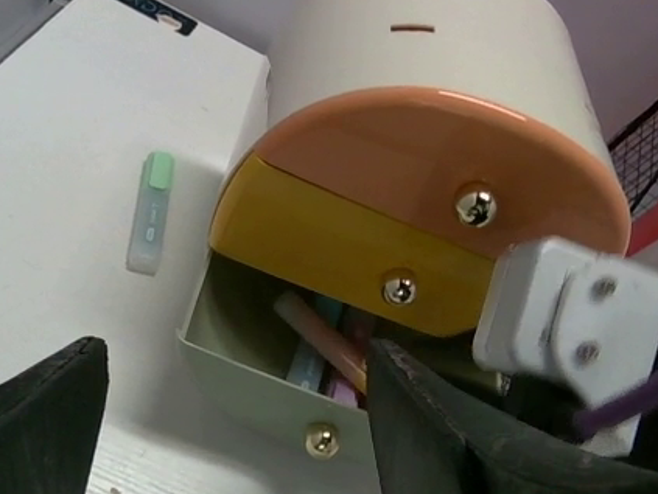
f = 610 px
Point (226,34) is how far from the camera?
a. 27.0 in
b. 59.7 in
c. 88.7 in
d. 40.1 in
a
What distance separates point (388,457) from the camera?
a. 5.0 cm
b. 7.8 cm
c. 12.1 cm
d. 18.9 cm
c
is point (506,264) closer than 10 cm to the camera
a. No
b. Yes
a
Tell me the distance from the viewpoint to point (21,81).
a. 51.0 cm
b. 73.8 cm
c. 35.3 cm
a
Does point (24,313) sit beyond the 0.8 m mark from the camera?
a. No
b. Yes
a
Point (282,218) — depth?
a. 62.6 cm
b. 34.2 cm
b
